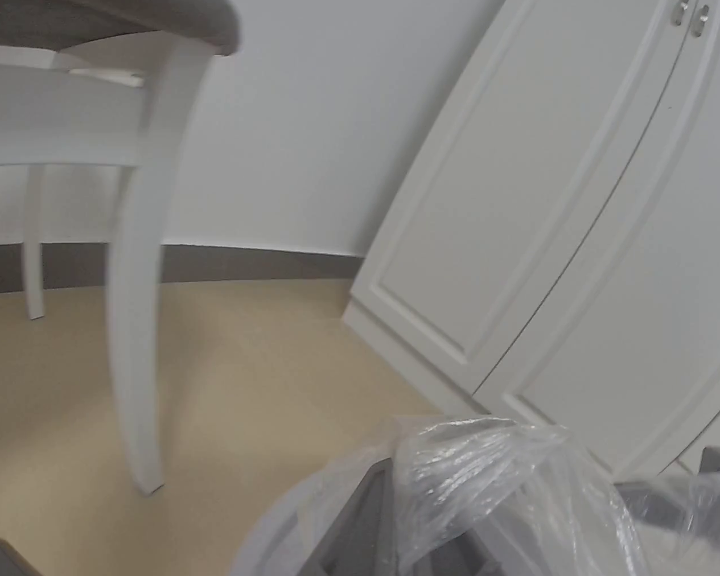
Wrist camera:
(1) Give me the range from the camera to pixel (613,299). Round it.
Solution: roughly 0.39 m
(2) Depth reading at pixel (263,402)? Round it.
Solution: roughly 0.46 m
(3) Which is farther from the spot the photo was taken from, pixel (503,197) or pixel (169,467)?
Solution: pixel (503,197)
(4) For this image, determine the depth of pixel (628,165). Round it.
Solution: roughly 0.37 m
(5) What depth would a depth sensor at the camera report for pixel (196,472)? Round it.
Solution: roughly 0.31 m
(6) How far away from the viewer does pixel (226,521) sit? Round it.
Solution: roughly 0.27 m
